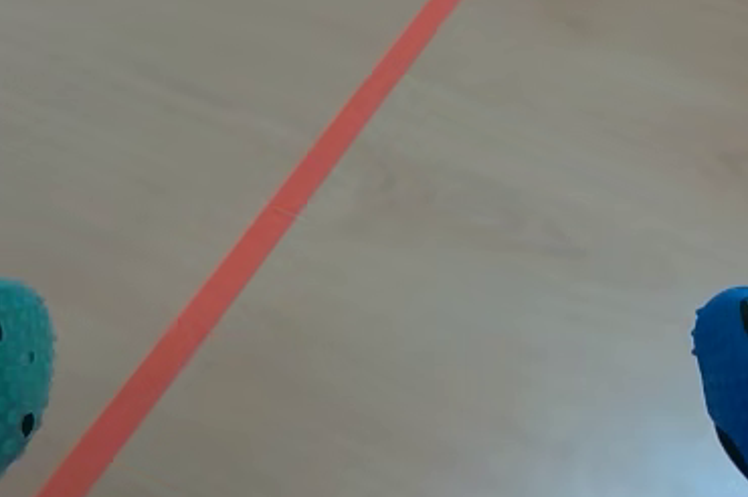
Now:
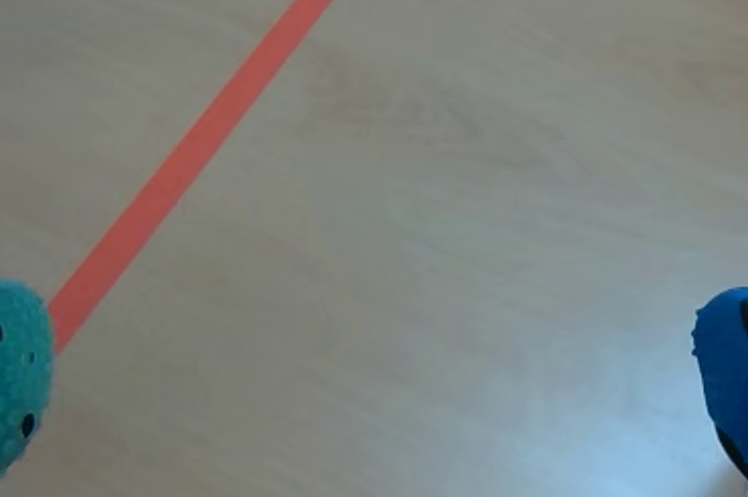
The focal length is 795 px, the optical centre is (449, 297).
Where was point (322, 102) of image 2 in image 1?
[371, 200]
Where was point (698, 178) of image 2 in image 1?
[740, 265]
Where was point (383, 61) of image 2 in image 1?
[429, 160]
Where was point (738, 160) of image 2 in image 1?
out of view
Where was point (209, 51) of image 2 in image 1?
[265, 155]
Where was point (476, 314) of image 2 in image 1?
[522, 403]
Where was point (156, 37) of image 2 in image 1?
[217, 143]
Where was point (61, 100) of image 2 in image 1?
[129, 204]
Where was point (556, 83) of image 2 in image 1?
[597, 176]
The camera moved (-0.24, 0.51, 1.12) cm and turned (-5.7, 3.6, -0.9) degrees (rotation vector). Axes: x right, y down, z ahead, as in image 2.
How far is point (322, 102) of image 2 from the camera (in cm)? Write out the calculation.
Same point in image 1: (371, 200)
Lens distortion: small
Corrected for the turn = (371, 200) rotated by (5.7, -3.6, 0.9) degrees = (321, 116)
Shift in y = 116 - 102 = 14 px
Pixels from centre = 116 - 297 = -181 px
Depth = (focal length · move down - pixels from centre · move ahead) / shift = (795 · 0.51 - (-181) · 1.12) / 14 = (405.45 - (-202.72)) / 14 = 608.17 / 14 = 43.4 cm
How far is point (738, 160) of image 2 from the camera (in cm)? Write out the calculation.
Same point in image 1: out of view, so can't triangulate
Depth ≈ 43.7 cm
